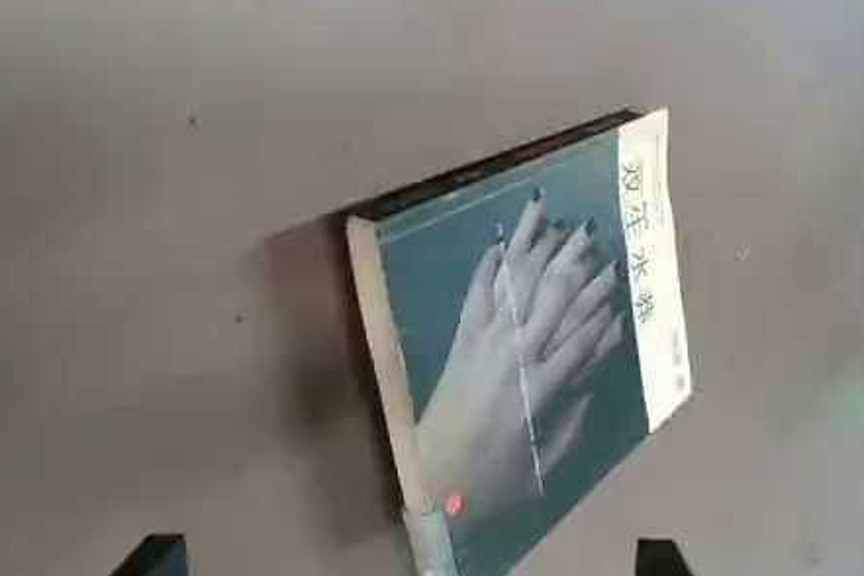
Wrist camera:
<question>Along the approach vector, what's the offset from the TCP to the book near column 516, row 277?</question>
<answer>6.2 inches forward.</answer>
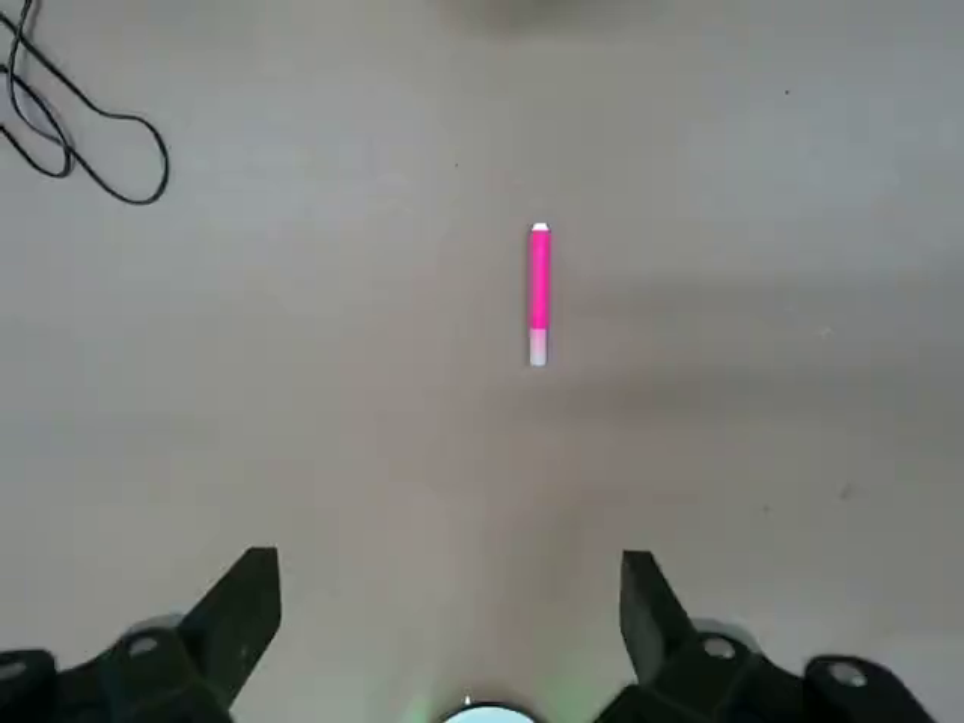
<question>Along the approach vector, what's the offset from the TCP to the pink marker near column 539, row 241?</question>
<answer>15.7 inches forward.</answer>
